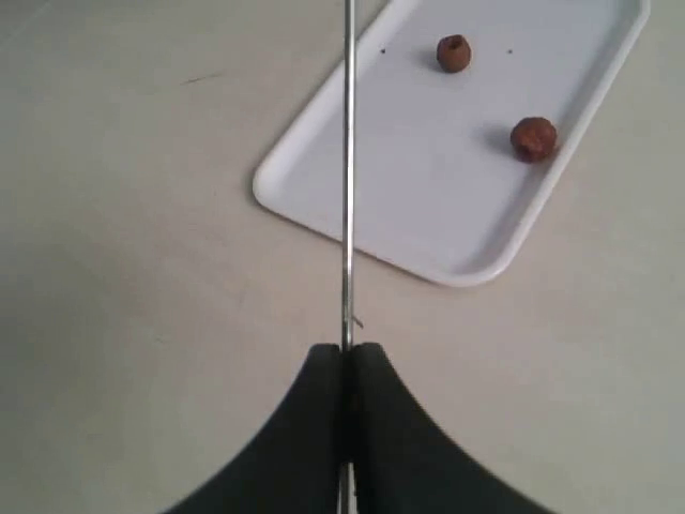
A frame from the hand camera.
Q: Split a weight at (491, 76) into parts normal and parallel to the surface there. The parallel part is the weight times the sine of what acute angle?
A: 0°
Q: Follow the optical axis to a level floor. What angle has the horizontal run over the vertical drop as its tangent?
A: 36°
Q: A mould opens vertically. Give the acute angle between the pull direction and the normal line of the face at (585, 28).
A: 0°
